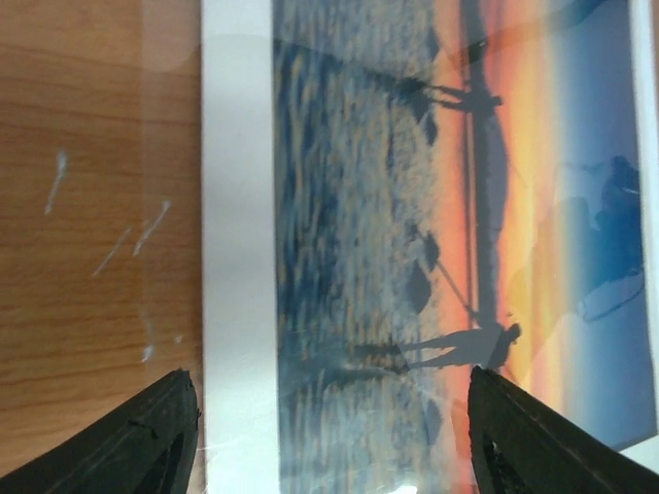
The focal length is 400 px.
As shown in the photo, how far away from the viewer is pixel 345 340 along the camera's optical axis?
15.8 cm

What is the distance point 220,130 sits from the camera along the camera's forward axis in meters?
0.142

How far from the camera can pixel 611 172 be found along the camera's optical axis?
0.826 feet

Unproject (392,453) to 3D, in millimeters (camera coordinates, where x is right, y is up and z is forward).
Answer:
(28, -85, 166)

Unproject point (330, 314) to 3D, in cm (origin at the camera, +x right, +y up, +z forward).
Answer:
(0.2, -2.6, 15.6)

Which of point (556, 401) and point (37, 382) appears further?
point (556, 401)

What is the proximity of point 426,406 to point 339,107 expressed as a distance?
5.21 inches

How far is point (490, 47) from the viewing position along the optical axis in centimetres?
20.7

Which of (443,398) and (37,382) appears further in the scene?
(443,398)

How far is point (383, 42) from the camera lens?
176mm

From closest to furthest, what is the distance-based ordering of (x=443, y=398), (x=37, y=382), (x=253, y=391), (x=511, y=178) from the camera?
(x=37, y=382) < (x=253, y=391) < (x=443, y=398) < (x=511, y=178)

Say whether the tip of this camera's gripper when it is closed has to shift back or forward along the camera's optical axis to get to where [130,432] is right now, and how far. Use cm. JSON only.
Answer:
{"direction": "back", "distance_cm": 2.9}

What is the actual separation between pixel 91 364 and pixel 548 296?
214 mm

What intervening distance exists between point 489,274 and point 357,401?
91mm

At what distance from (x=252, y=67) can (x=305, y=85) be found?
2.1cm

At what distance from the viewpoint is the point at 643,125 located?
272 millimetres

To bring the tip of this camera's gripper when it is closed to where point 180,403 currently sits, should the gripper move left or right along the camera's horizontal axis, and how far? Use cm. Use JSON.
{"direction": "left", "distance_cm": 3.3}

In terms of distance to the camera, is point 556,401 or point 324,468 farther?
point 556,401

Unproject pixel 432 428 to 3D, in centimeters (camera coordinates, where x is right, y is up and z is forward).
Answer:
(4.7, -7.9, 17.6)

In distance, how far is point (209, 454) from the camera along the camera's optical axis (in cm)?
13.5

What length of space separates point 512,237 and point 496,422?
5.78 inches

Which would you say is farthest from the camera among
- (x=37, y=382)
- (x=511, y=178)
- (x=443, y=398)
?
(x=511, y=178)

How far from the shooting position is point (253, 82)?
0.148 m

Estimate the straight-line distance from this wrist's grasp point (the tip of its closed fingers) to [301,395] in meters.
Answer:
0.059

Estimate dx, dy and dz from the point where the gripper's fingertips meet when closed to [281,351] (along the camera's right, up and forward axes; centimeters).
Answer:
(-1.8, -0.3, 5.2)

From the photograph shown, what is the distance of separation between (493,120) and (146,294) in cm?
18.0

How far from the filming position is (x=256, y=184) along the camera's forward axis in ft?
0.480
